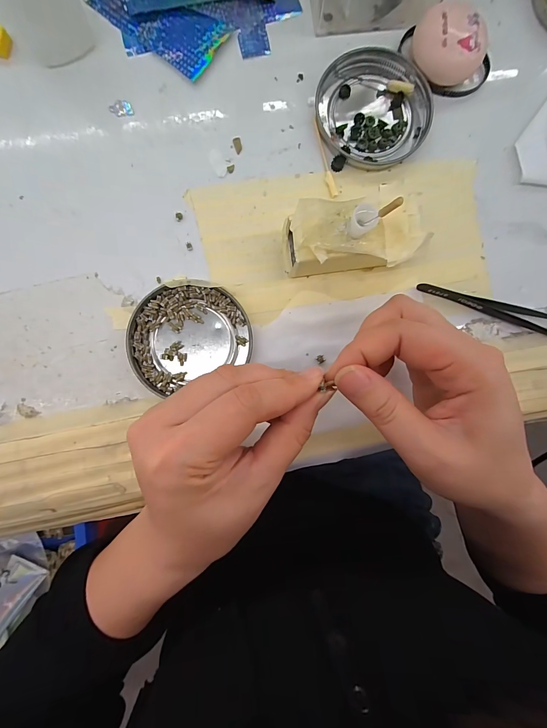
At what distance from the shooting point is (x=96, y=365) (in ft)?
0.712

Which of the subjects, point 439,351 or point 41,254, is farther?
point 41,254

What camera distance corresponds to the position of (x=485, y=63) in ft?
0.744

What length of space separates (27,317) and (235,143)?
18.5 centimetres

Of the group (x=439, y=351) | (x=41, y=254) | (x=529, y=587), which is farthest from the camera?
(x=529, y=587)

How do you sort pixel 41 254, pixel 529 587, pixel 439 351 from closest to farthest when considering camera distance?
pixel 439 351 < pixel 41 254 < pixel 529 587

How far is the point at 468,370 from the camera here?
5.58 inches

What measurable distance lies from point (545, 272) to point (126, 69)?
12.85 inches

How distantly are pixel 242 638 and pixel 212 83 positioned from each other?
36.0 centimetres

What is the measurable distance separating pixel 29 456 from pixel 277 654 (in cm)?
19.0

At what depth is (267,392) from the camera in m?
0.138

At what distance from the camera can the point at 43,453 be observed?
0.207m

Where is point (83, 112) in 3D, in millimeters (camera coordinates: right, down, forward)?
(-131, -173, 221)

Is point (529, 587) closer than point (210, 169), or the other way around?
point (210, 169)

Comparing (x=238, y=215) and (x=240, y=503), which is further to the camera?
(x=238, y=215)

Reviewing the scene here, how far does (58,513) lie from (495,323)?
1.071 feet

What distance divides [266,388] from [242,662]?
0.156m

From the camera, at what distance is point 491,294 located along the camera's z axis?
0.227 meters

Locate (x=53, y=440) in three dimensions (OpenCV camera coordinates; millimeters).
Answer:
(-144, 50, 211)

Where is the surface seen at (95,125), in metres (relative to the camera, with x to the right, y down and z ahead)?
(-0.122, -0.164, 0.220)

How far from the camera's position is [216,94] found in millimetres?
225

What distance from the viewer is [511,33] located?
0.233m

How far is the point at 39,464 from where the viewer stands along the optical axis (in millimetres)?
207
